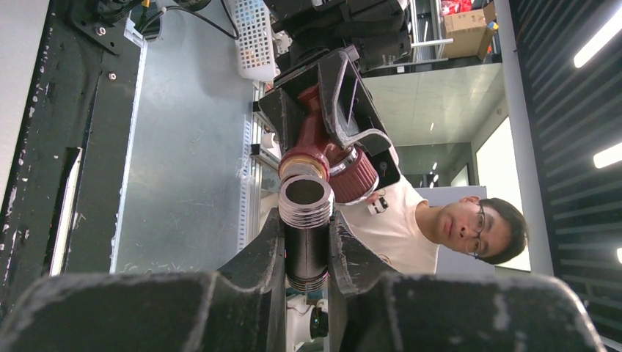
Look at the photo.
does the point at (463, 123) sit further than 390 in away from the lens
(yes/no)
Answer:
No
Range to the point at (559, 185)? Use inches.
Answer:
The depth is 134.9 in.
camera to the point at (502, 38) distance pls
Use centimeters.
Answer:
Looks like 395.5 cm.
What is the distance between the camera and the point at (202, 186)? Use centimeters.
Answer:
It's roughly 60.2 cm from the lens.
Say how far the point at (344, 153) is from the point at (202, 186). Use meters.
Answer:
It's about 0.456 m.
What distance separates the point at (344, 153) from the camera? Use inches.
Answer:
Somewhere near 8.3 in.
